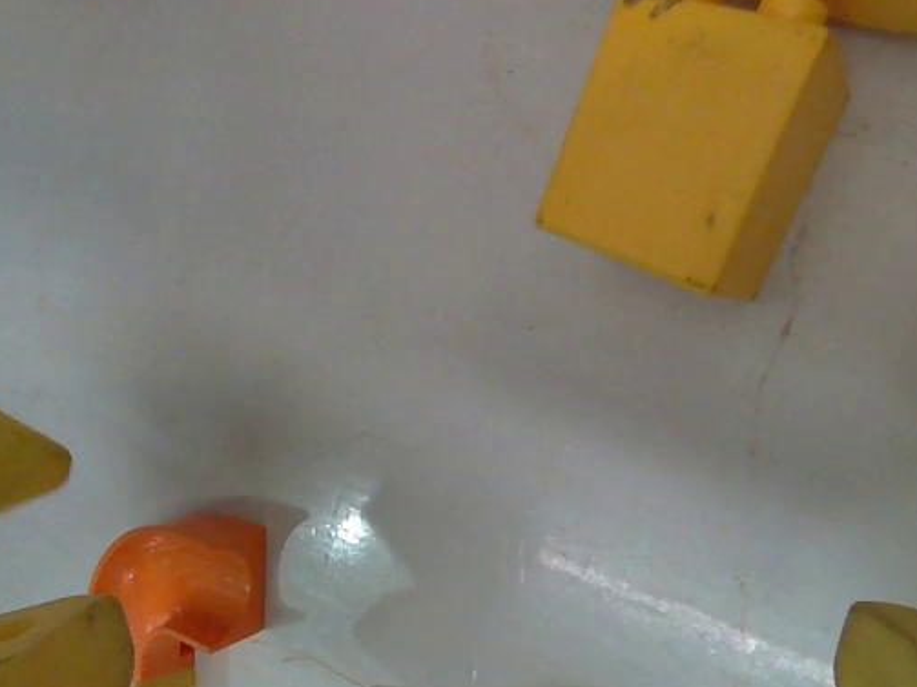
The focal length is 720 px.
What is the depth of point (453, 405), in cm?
16.7
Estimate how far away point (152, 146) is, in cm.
22.2
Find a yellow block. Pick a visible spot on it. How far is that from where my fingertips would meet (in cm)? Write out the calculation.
Where the fingertips would meet: at (484, 635), depth: about 9.4 cm
Yellow block: at (710, 106), depth: about 10.2 cm
Ahead = object depth - fingertip depth = 10.2 - 9.4 = 0.8 cm
Right of the fingertips: about 3.2 cm
Down from the fingertips: about -7.2 cm
Total distance = sqrt(ahead^2 + right^2 + down^2) = sqrt(0.8^2 + 3.2^2 + (-7.2)^2) = 7.9 cm
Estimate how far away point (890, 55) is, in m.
0.116
